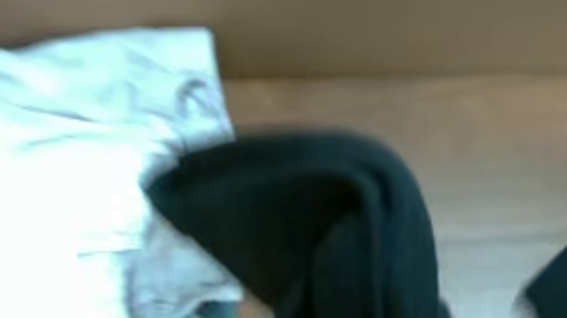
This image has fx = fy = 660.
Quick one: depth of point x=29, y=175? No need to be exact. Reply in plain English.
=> Point x=29, y=175 lies at roughly 503 mm from the camera.
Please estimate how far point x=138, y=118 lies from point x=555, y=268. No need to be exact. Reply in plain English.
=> Going straight from point x=138, y=118 to point x=555, y=268 covers 353 mm.
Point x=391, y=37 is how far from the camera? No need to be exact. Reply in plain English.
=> By my estimate, point x=391, y=37 is 545 mm from the camera.
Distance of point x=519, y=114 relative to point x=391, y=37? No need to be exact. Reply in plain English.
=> Between point x=391, y=37 and point x=519, y=114, the distance is 148 mm.
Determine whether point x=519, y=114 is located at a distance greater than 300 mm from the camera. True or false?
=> True
